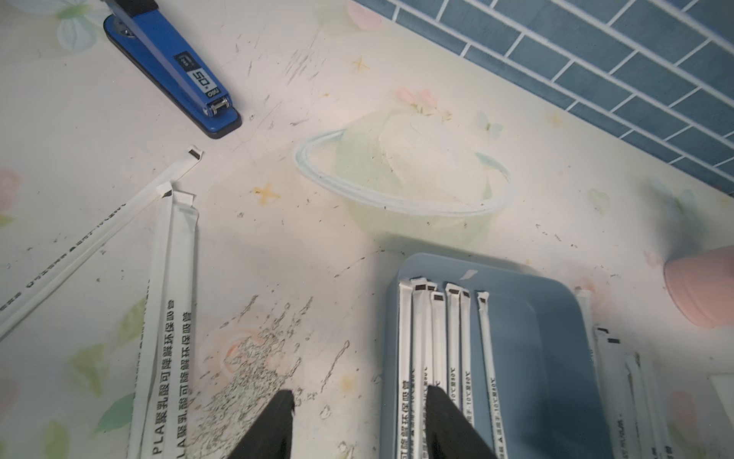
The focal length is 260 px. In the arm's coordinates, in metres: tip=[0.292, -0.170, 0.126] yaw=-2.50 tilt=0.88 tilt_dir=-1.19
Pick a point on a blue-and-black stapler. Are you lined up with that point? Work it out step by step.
Blue-and-black stapler: pixel (143, 35)
Spot straight below the gripper: (313, 371)
Offset right in the picture ≈ -0.157 m
Offset up in the picture ≈ 0.239 m
Picture right, in the arm's axes = (cos(yaw), sin(yaw)) = (cos(-2.50), sin(-2.50)) = (-0.801, -0.598)
Picture up, in the arm's axes = (-sin(yaw), cos(yaw)) = (0.598, -0.801)
Move = offset right * picture right + offset up * picture up = -0.157 * (-0.801, -0.598) + 0.239 * (0.598, -0.801) = (0.269, -0.098) m
Target = tip + move = (0.292, -0.170) + (0.269, -0.098) = (0.561, -0.268) m
Length of the move = sqrt(0.269^2 + (-0.098)^2) = 0.286 m
Lined up (within 0.02 m)? 0.286 >= 0.02, so no
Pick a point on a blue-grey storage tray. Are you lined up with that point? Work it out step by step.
Blue-grey storage tray: pixel (546, 384)
Spot straight below the gripper: (313, 371)
Offset right in the picture ≈ 0.224 m
Offset up in the picture ≈ -0.015 m
Picture right, in the arm's axes = (cos(yaw), sin(yaw)) = (cos(-2.50), sin(-2.50)) = (-0.801, -0.598)
Picture up, in the arm's axes = (-sin(yaw), cos(yaw)) = (0.598, -0.801)
Move = offset right * picture right + offset up * picture up = 0.224 * (-0.801, -0.598) + (-0.015) * (0.598, -0.801) = (-0.188, -0.122) m
Target = tip + move = (0.292, -0.170) + (-0.188, -0.122) = (0.104, -0.292) m
Length of the move = sqrt((-0.188)^2 + (-0.122)^2) = 0.224 m
Lined up (within 0.02 m)? 0.224 >= 0.02, so no
